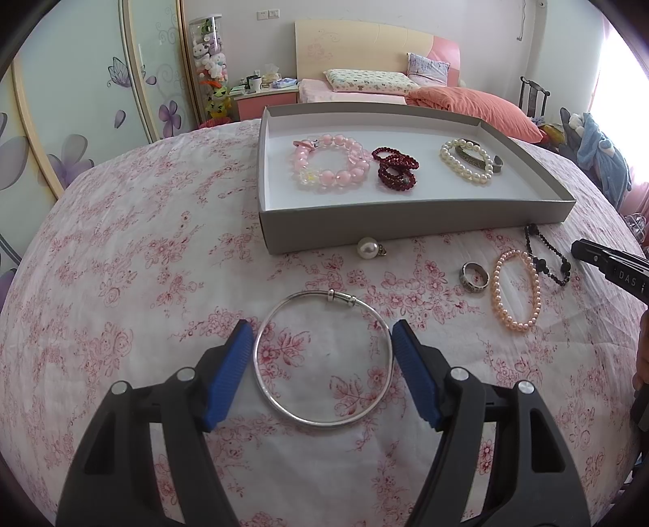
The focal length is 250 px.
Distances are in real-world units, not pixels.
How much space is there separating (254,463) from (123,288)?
14.4 cm

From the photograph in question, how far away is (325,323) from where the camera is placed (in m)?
0.127

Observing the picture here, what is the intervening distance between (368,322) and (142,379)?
13.2 centimetres

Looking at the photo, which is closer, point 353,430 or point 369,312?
point 353,430

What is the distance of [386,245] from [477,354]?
91 millimetres

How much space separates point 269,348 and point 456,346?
0.329 ft

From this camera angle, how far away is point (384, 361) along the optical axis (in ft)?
0.375

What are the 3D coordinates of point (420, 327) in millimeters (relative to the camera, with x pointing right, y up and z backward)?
(52, -34, -125)

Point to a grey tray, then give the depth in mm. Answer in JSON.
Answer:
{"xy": [406, 219], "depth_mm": 146}

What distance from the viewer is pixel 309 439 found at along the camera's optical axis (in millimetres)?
91

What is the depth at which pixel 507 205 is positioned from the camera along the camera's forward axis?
5.84 inches

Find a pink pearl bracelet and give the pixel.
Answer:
(515, 288)

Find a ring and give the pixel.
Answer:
(475, 278)

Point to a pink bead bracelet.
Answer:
(330, 165)

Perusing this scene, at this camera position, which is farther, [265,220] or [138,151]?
[138,151]

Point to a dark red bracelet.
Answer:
(395, 167)

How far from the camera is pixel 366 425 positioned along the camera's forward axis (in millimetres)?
95

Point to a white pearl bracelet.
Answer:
[467, 163]

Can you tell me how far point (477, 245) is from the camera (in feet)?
0.535

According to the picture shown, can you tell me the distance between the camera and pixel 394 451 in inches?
3.39

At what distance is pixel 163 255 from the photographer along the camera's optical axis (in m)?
0.155

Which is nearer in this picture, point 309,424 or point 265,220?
point 309,424

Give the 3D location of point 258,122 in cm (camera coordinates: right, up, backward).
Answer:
(-9.2, 20.2, -30.6)
